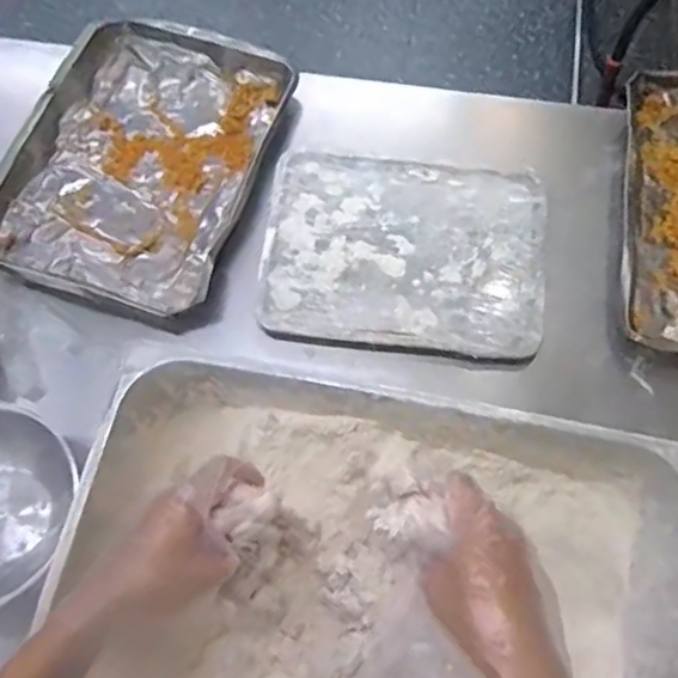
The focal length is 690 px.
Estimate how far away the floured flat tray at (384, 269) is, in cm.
79.6
